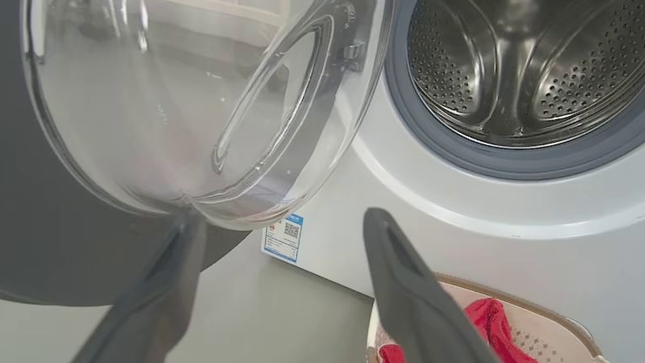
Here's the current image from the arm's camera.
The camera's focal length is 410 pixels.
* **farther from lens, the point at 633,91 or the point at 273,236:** The point at 273,236.
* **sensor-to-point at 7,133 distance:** 19.9 cm.
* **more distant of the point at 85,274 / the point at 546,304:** The point at 546,304.
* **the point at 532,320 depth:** 61.9 cm.
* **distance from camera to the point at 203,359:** 60.5 cm.
